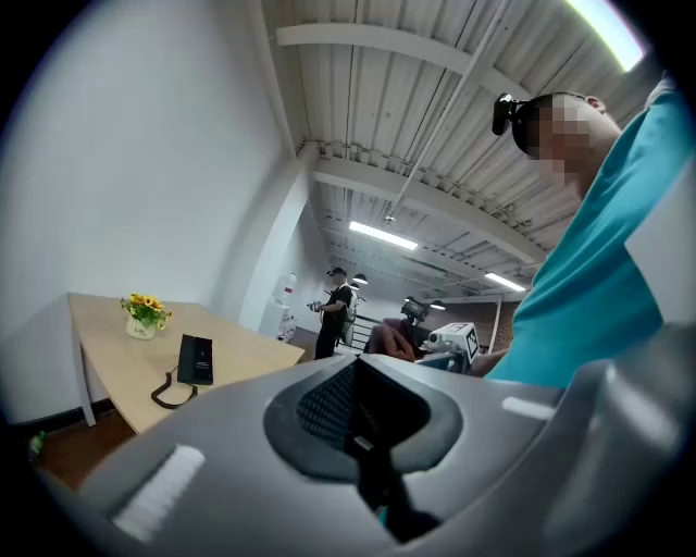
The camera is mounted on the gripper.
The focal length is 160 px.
Prompt: Is the distance from the camera to the point at (475, 354) smaller than the distance from the camera to the point at (334, 147)? (yes/no)
Response: yes

Prompt: Is the distance from the camera to the point at (227, 193) smaller than the distance from the camera to the point at (287, 161)? (yes/no)
Response: yes

Prompt: Is the distance from the camera to the point at (440, 243) smaller than the distance from the camera to the point at (274, 273)? (yes/no)
Response: no

Prompt: Along the viewing direction, how far away is the point at (492, 236)?
Response: about 2.01 m

